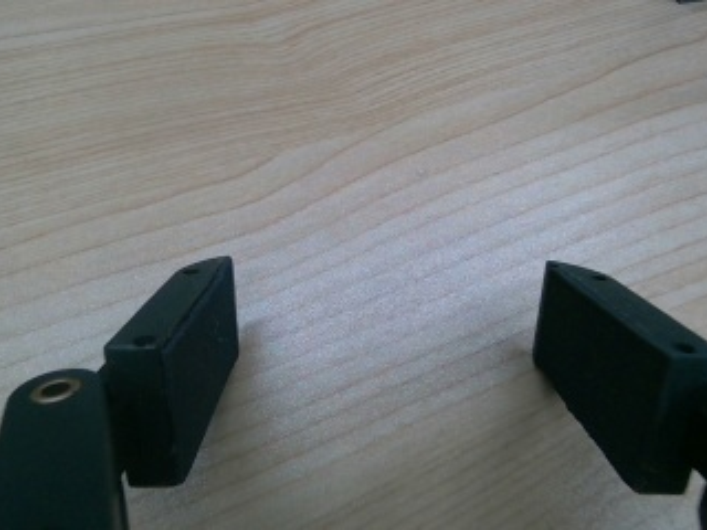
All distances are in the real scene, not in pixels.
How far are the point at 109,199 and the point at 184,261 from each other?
30 millimetres

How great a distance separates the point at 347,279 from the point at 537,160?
67mm

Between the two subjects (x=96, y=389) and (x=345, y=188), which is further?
(x=345, y=188)

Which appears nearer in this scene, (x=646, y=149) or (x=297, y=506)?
(x=297, y=506)

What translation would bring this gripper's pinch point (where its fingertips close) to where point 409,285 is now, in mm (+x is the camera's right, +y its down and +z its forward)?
(7, -2, 5)

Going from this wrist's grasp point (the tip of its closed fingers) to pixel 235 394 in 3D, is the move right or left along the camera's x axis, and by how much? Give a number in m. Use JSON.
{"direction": "left", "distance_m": 0.032}

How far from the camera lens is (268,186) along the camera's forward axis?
132mm

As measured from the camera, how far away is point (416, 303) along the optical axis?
11.6 cm

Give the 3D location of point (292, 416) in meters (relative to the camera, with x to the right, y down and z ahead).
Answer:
(-0.013, 0.033, 0.103)

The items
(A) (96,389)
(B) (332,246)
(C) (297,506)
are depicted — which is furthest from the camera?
(B) (332,246)

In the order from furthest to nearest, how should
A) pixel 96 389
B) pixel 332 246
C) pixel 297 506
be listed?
pixel 332 246
pixel 297 506
pixel 96 389

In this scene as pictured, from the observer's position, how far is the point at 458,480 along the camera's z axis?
3.84 inches

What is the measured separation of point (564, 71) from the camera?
15.7 cm

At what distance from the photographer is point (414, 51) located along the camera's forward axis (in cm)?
16.0

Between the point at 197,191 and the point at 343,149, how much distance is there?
0.04 metres

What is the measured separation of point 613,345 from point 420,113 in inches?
3.74

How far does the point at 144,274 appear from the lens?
0.12 m

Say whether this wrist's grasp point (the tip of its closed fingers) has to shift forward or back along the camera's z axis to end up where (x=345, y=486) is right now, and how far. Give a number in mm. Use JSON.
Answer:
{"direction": "back", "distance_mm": 17}

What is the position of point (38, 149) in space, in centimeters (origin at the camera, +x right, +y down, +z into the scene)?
(-9.1, -3.4, 13.6)

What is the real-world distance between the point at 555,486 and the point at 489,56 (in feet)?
0.43

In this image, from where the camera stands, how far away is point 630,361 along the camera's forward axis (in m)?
0.07

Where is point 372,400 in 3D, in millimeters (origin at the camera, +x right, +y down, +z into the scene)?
(4, 30, 105)

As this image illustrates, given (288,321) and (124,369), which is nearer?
(124,369)

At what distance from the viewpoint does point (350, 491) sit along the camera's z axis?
0.315 feet

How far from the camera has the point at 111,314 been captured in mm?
112

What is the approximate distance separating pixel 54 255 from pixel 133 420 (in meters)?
0.07

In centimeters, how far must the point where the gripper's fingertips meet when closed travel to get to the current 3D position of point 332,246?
2.0
